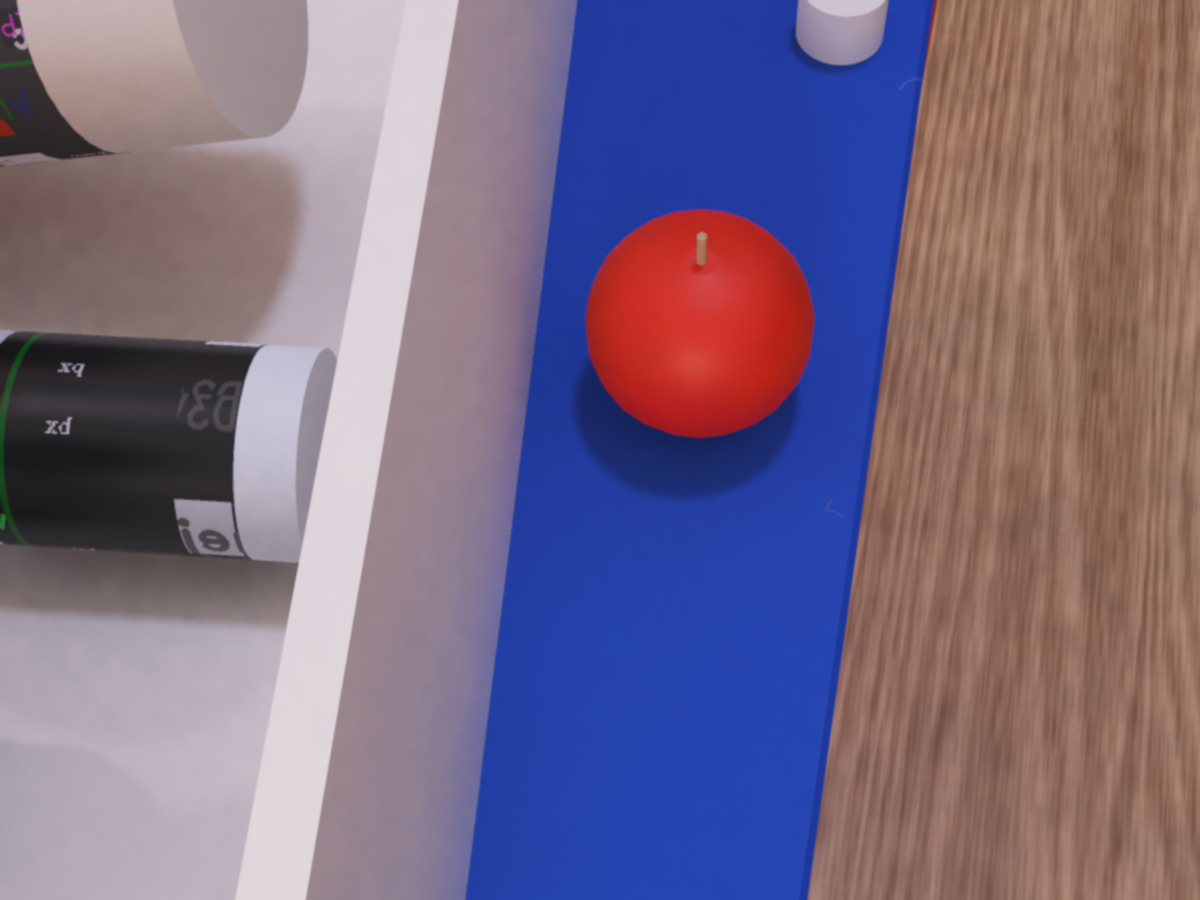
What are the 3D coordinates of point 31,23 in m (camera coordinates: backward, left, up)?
(-0.424, 0.134, 0.100)

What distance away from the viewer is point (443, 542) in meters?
0.360

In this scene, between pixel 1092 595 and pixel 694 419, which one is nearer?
pixel 694 419

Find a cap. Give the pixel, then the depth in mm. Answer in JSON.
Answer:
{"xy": [840, 29], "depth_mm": 540}

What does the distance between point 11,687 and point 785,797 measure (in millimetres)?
195

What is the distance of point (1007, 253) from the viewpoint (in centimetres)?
128.5

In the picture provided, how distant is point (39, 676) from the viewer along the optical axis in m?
0.454

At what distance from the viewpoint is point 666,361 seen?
447mm

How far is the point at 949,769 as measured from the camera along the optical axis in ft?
3.578

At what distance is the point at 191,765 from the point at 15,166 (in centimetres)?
20.4

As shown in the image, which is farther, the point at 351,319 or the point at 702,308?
the point at 702,308

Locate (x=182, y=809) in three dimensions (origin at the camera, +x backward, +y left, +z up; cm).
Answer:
(-43.5, 10.1, -8.7)

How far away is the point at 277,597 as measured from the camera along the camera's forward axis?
464mm

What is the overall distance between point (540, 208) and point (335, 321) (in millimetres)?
66

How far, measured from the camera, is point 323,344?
0.503 meters

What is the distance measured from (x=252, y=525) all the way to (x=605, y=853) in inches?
4.54

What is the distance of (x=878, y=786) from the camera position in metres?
1.087
